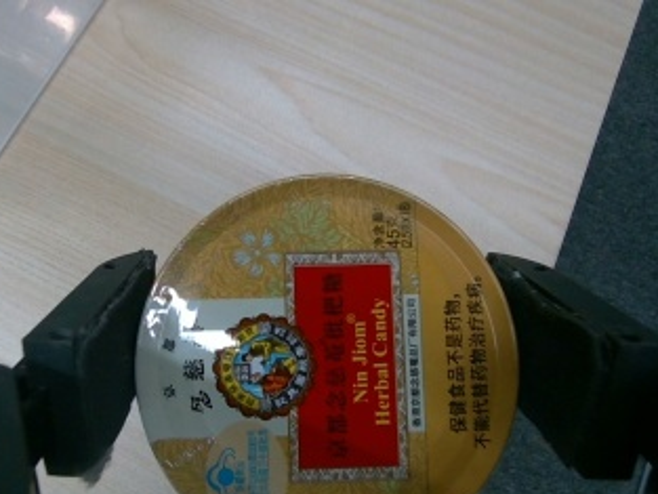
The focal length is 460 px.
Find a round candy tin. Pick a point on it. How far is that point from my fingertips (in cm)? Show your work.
Where the fingertips would meet: at (314, 278), depth ~ 11.2 cm
Round candy tin: at (326, 356), depth ~ 7.0 cm
Forward = object depth - fingertip depth = 7.0 - 11.2 = -4.2 cm
Right of the fingertips ~ -0.1 cm
Down from the fingertips ~ 0.9 cm
Total distance = sqrt(forward**2 + right**2 + down**2) = sqrt((-4.2)**2 + (-0.1)**2 + 0.9**2) = 4.3 cm
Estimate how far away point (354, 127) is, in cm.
19.3
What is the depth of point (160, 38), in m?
0.198
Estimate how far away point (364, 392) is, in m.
0.069
